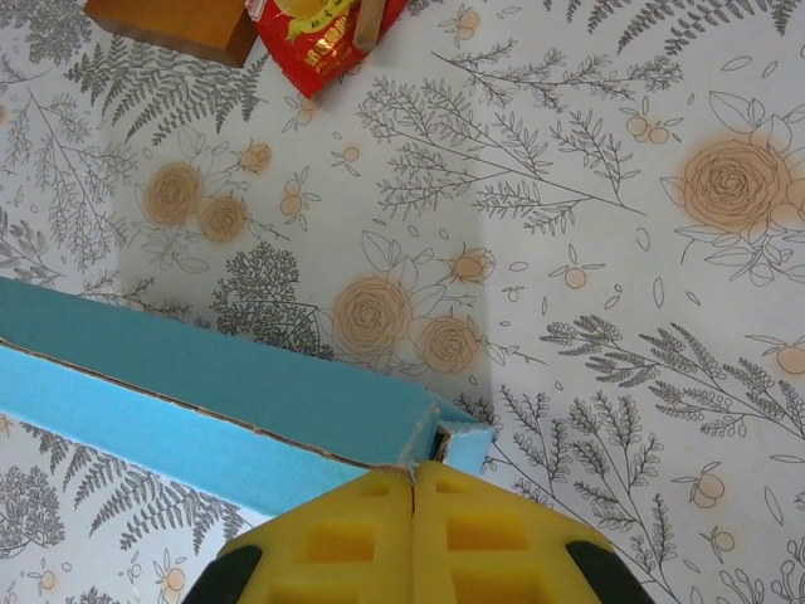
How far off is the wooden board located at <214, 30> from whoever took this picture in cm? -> 28.0cm
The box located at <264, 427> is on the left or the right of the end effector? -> Left
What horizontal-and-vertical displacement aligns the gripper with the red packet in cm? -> Left 5.2cm and up 9.1cm
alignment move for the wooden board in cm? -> Left 11.0cm and up 9.5cm
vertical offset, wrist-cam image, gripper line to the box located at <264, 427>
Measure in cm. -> Up 1.2cm
